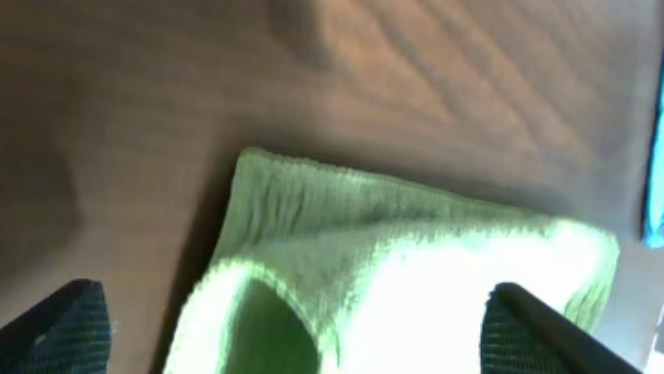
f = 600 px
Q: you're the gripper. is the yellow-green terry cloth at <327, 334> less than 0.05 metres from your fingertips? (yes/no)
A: yes
